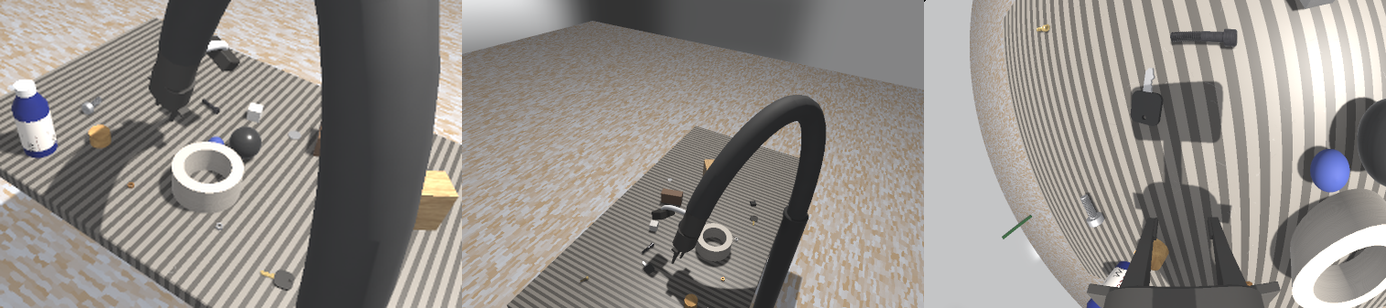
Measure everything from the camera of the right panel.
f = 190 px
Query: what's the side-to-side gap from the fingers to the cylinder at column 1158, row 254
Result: 0.026 metres left
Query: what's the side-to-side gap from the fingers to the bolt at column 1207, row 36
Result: 0.016 metres right
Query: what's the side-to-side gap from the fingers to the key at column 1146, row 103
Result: 0.028 metres left
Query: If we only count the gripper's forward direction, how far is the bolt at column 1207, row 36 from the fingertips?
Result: 0.045 metres
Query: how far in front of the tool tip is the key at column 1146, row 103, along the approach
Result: 0.065 metres
